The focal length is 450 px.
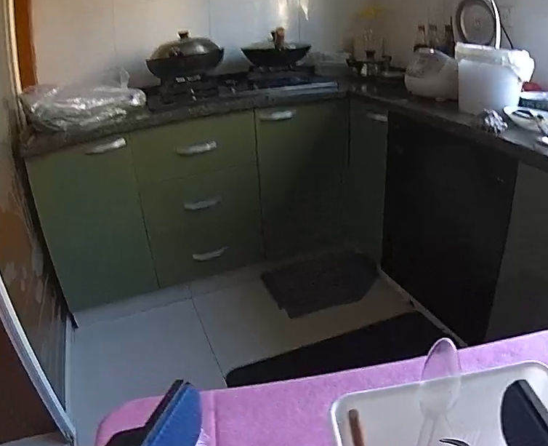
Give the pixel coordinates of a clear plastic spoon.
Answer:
(439, 385)

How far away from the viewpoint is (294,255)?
78.19 inches

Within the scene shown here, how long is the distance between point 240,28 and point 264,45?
301mm

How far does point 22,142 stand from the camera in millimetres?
1416

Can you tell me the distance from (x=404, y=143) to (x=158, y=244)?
1004mm

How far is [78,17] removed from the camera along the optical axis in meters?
1.726

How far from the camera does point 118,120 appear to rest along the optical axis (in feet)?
4.999

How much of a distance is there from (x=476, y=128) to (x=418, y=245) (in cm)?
52.9

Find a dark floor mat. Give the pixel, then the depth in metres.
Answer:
[319,283], 1.870 metres

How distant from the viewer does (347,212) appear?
6.473ft

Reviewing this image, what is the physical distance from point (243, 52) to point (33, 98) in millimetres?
909

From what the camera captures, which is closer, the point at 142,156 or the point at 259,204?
the point at 142,156

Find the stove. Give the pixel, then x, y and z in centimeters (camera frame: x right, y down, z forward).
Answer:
[232, 83], at (-19.1, -59.5, 184.9)

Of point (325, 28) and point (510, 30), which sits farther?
point (325, 28)

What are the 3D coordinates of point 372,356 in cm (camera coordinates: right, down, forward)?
(33.2, 45.8, 145.8)

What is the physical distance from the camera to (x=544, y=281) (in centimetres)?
97.4

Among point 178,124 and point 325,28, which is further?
point 325,28

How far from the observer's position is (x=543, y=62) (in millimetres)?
1394

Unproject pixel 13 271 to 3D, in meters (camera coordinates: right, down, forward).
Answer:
(-0.785, 0.117, 1.168)

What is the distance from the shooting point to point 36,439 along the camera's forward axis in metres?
1.215
